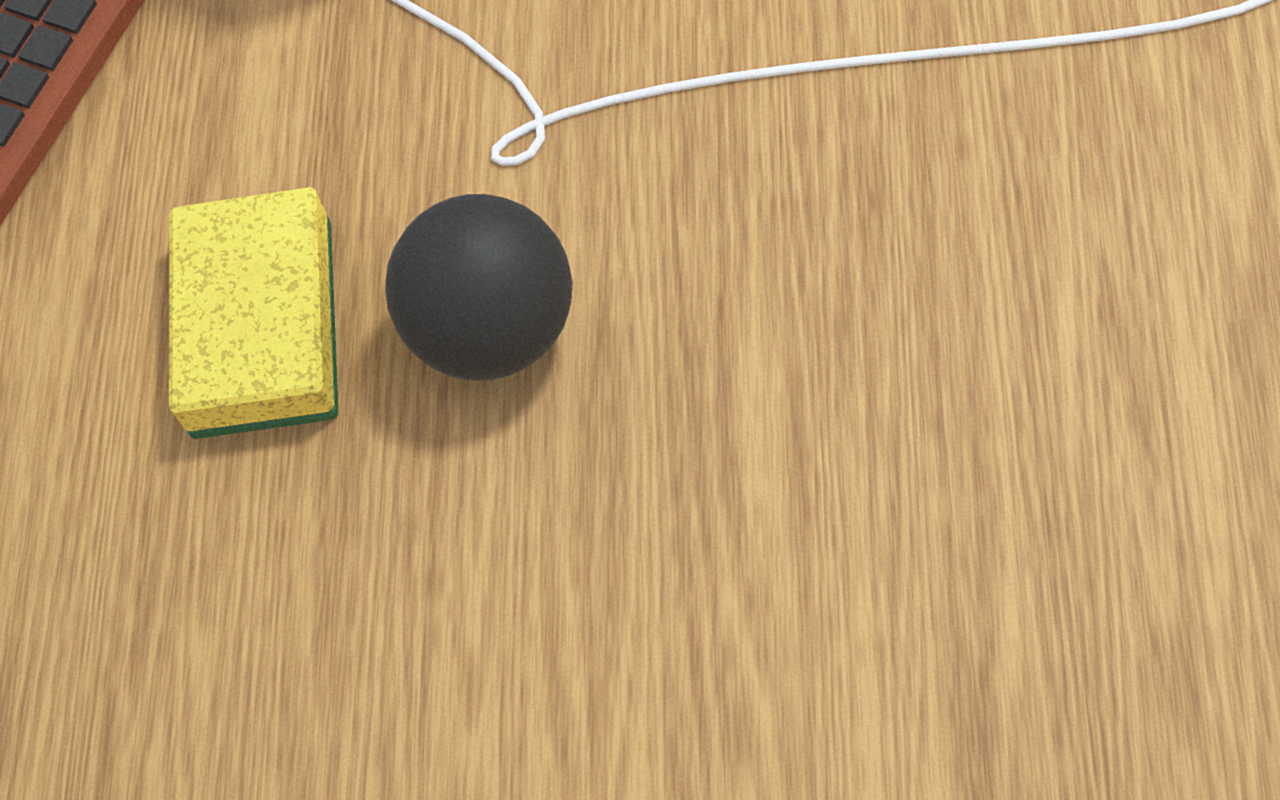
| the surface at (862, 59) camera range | 0.78m |
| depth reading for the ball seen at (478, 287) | 0.68m |
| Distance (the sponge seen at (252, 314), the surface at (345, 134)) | 0.10m |
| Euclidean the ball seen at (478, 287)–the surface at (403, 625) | 0.12m |
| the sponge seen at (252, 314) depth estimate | 0.73m |
